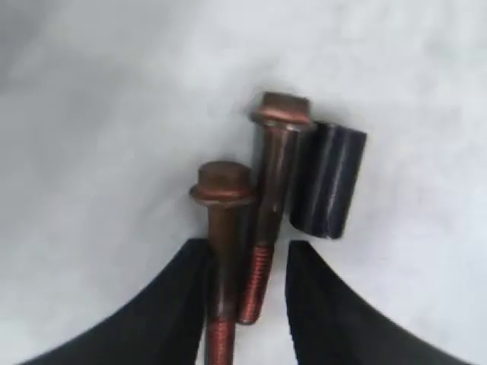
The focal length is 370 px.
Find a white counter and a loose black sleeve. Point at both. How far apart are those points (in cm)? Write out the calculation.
White counter: pixel (92, 114), depth ≈ 9.7 cm
Loose black sleeve: pixel (329, 183), depth ≈ 10.5 cm
Gap in the image plane ≈ 6.5 cm
Depth gap = 10.5 − 9.7 = 0.8 cm
Straight-line distance = √(gap in the image plane² + depth gap²) = √(6.5² + 0.8²) = 6.5 cm
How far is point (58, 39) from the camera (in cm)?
9.1
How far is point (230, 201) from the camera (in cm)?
9.5
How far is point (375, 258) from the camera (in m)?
0.14
